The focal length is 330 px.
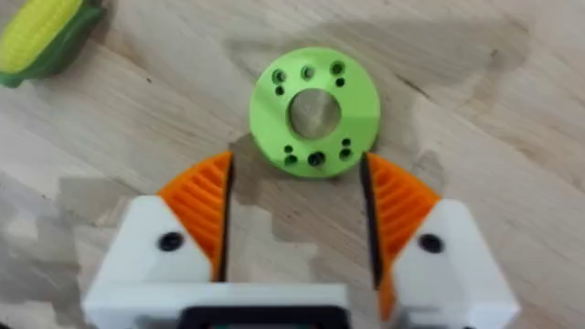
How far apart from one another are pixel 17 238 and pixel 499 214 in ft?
1.323

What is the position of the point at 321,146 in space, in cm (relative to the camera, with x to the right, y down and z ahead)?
(1.7, -0.9, 23.4)

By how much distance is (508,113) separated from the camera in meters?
0.236

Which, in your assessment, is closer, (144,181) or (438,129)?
(438,129)

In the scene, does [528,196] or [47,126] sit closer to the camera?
[528,196]

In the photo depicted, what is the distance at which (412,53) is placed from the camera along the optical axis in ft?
0.769

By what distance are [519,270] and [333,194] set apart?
0.155 metres

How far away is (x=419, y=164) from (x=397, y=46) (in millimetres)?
87

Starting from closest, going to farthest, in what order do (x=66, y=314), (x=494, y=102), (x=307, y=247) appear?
(x=494, y=102) → (x=307, y=247) → (x=66, y=314)

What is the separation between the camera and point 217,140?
0.854ft

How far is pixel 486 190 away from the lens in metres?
0.248

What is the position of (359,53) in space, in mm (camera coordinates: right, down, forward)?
(45, -76, 238)

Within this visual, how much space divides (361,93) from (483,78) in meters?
0.088

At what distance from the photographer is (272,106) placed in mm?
231

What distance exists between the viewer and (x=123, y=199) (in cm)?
27.9

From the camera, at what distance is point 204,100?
10.07 inches

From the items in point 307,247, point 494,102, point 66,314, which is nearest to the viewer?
point 494,102

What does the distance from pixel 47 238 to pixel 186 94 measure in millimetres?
185

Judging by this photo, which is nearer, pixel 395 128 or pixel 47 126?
pixel 395 128

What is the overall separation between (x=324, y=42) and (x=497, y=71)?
0.400 ft

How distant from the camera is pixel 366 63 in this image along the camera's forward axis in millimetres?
239

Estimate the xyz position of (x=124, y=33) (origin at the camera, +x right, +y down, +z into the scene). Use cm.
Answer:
(-12.9, -9.6, 25.2)

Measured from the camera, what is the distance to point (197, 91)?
10.03 inches
